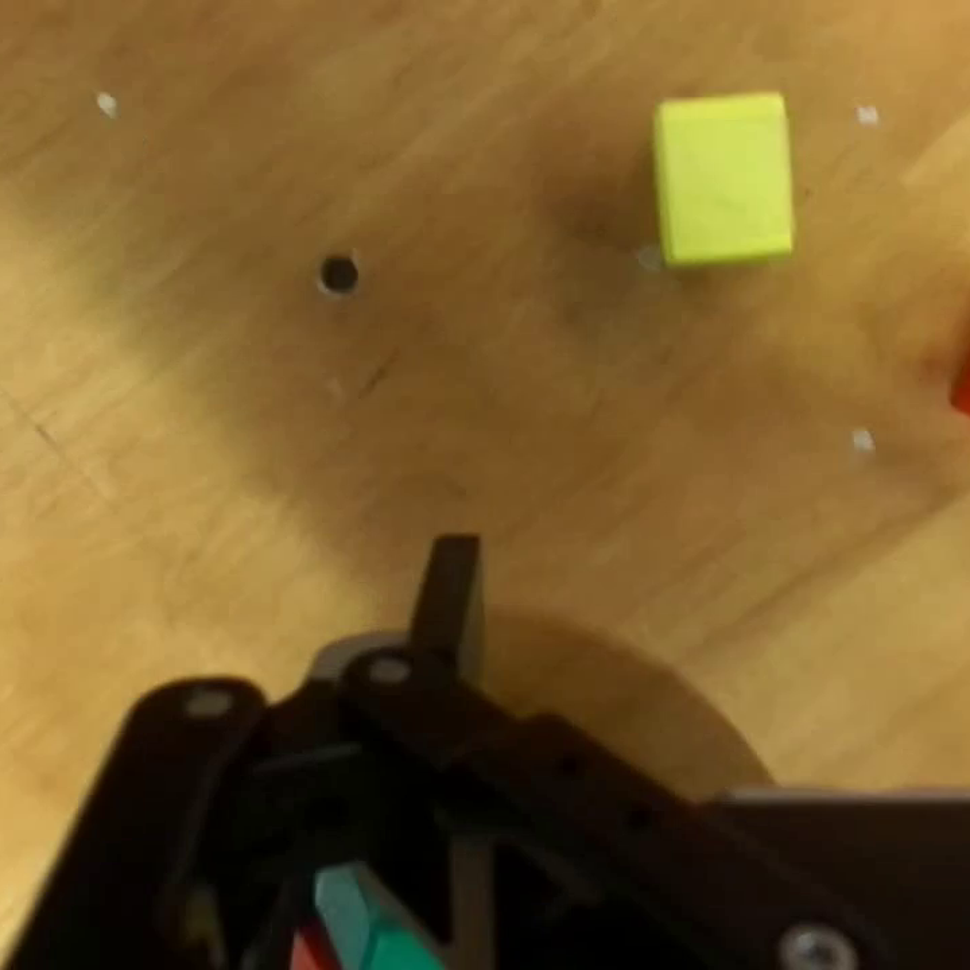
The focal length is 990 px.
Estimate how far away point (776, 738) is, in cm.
26.4
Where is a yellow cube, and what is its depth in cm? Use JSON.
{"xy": [726, 197], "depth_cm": 20.0}
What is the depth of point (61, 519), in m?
0.242
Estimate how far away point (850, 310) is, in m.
0.248
